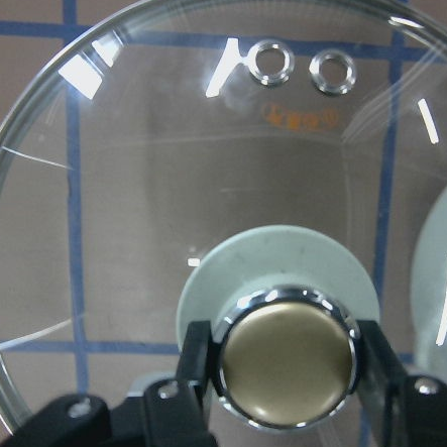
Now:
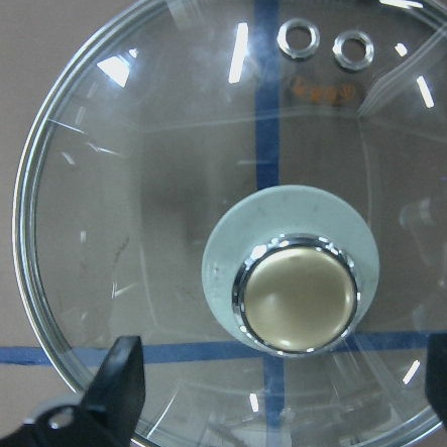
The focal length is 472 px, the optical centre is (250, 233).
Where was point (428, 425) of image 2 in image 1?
hidden
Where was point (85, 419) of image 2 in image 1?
on the gripper
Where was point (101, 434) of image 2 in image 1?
on the gripper
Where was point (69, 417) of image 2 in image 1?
on the gripper
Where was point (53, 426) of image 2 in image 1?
on the gripper
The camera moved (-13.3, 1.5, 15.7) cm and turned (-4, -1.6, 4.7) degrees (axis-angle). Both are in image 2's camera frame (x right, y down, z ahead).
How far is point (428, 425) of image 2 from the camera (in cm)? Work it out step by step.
Same point in image 1: hidden, so can't triangulate
Estimated depth ≈ 24.3 cm
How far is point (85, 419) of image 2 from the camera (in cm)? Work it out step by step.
Same point in image 1: it moves with the camera, so can't triangulate
Estimated depth ≈ 9.9 cm
